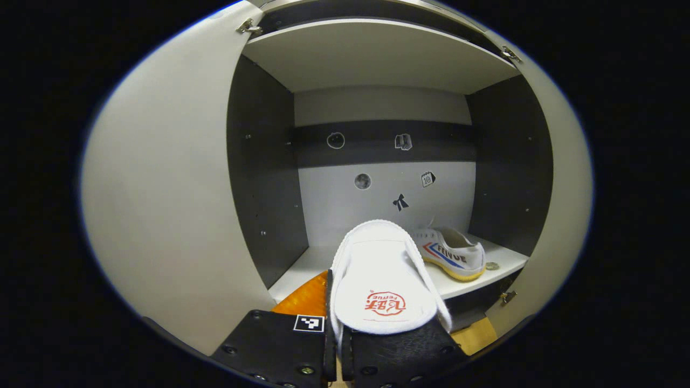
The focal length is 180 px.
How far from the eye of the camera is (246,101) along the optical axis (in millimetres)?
174

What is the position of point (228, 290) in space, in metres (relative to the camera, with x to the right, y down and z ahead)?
(-0.115, 0.107, 0.116)

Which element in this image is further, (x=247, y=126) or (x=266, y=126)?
(x=266, y=126)

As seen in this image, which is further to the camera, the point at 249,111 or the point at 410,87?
the point at 410,87

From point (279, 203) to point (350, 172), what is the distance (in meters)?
0.184

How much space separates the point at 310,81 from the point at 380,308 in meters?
0.450

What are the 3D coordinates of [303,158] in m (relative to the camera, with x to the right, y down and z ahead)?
(-0.097, -0.100, 0.398)

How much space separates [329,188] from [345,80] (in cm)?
30.3

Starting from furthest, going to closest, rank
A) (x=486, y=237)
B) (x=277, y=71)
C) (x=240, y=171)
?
(x=486, y=237) → (x=277, y=71) → (x=240, y=171)

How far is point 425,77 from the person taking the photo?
0.278 m

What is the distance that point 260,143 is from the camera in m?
0.229

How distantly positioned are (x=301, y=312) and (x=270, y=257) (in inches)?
7.06

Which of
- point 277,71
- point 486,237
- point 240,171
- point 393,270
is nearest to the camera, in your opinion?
point 393,270

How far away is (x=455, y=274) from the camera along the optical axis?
0.645 ft

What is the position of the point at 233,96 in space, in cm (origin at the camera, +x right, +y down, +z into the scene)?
(-13.2, -13.4, 14.0)

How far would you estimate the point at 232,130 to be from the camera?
0.155 metres

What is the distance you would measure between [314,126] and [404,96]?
0.800 ft

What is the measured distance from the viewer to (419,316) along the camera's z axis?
7.4cm

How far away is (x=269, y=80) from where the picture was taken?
227 mm

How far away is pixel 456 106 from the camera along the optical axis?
1.107 feet

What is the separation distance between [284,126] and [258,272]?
31.3 cm

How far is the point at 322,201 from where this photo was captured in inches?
16.54

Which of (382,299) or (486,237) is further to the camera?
(486,237)
